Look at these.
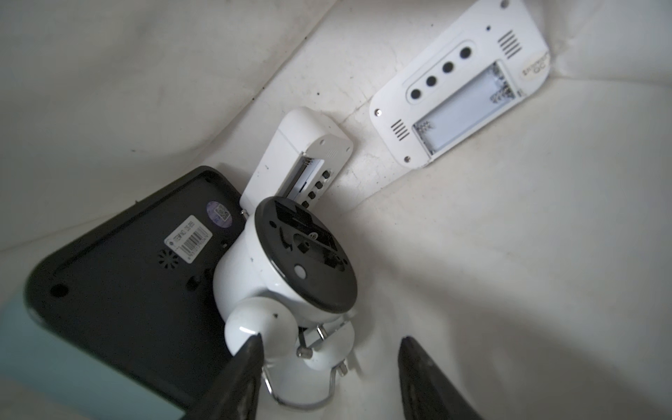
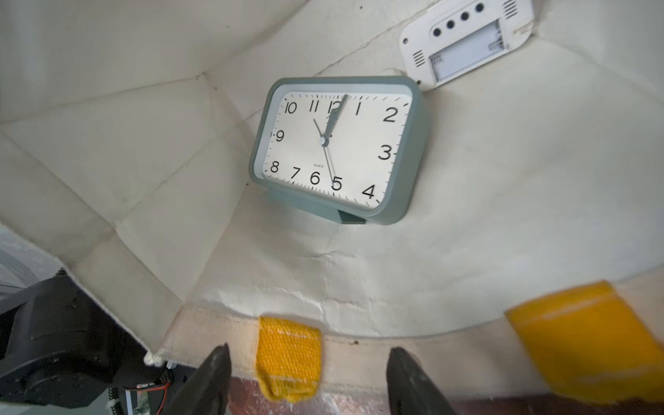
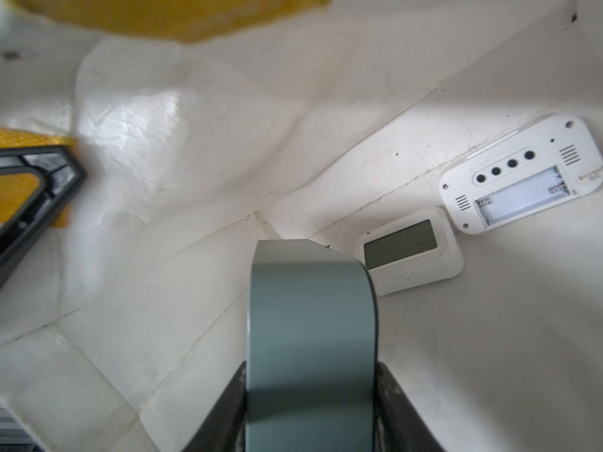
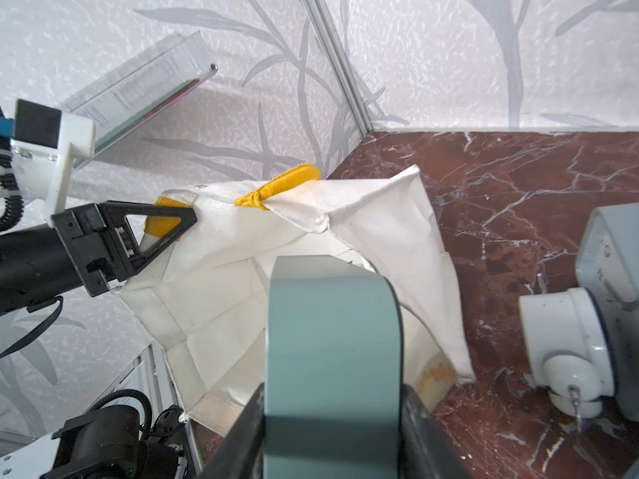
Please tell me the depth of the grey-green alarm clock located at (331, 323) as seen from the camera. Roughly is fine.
approx. 75 millimeters
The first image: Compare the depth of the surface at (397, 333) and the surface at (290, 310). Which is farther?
the surface at (397, 333)
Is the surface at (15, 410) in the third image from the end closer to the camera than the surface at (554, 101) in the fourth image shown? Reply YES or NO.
YES
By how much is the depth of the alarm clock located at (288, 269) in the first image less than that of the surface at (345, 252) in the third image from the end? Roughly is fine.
63 millimeters
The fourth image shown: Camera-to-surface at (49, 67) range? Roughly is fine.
approx. 441 millimeters
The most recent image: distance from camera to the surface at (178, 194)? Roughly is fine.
approx. 292 millimeters
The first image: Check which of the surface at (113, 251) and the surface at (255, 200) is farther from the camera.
the surface at (255, 200)
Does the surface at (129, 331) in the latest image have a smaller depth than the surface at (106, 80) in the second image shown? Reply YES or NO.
NO
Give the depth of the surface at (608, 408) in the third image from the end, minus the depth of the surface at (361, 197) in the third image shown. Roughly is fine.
-107 millimeters
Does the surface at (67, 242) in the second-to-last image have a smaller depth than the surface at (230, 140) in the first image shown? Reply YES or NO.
YES
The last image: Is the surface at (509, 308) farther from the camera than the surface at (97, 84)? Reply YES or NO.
NO
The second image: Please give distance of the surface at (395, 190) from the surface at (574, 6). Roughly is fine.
approx. 126 millimeters
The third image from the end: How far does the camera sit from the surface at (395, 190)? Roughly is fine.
approx. 159 millimeters
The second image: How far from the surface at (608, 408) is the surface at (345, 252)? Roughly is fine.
approx. 149 millimeters
